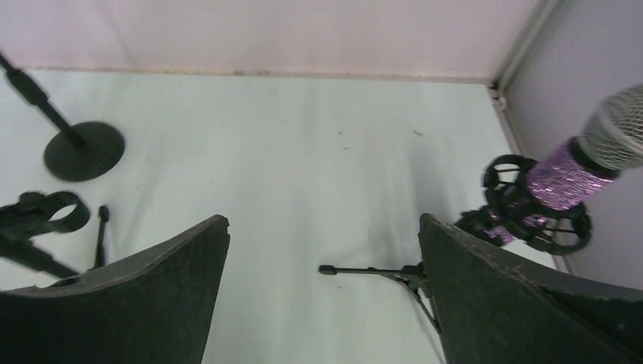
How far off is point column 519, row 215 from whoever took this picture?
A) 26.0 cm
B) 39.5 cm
A) 26.0 cm
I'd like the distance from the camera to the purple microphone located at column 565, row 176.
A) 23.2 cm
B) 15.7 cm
A) 23.2 cm
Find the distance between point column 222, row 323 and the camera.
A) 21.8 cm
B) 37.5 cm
B) 37.5 cm
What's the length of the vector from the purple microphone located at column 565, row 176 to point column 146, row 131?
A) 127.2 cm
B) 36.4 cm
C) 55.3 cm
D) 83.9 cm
C) 55.3 cm
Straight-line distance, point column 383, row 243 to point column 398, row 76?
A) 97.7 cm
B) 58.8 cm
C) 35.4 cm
C) 35.4 cm
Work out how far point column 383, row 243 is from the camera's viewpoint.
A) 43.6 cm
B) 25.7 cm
A) 43.6 cm
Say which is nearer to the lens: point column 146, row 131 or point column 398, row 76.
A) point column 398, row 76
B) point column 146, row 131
B) point column 146, row 131
